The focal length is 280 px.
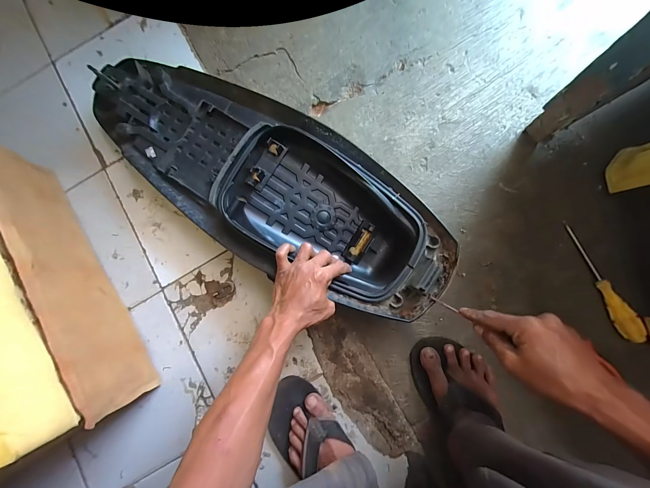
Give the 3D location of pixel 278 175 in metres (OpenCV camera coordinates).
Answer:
(-0.080, -0.118, 0.486)

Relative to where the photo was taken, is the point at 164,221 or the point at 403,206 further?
the point at 164,221

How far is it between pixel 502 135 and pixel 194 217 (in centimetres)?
59.5

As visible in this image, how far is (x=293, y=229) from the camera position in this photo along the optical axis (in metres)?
0.489

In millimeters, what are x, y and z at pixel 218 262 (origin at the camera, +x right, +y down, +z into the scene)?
(-211, 36, 557)

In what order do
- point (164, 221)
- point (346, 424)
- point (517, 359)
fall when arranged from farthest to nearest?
point (164, 221)
point (346, 424)
point (517, 359)

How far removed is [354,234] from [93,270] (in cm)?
49.0

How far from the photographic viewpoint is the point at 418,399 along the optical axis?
1.660 ft

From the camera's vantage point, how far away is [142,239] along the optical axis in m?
0.574

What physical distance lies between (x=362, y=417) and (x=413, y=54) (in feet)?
2.325

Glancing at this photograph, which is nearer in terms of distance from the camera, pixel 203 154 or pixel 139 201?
pixel 203 154

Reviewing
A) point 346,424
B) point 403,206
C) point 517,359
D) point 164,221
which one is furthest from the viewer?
point 164,221

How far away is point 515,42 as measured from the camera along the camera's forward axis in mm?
553

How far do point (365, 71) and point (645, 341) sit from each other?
0.685 metres

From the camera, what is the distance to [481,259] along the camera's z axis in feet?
1.716

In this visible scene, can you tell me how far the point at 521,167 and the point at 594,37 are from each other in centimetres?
28.0

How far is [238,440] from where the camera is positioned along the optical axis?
0.292 meters

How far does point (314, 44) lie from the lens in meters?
0.594

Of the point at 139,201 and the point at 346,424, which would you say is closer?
the point at 346,424

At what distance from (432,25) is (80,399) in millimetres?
871

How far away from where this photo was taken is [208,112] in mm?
526

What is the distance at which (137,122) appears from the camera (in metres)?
0.541

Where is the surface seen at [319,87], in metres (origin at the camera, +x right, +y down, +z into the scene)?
(-0.013, -0.327, 0.588)
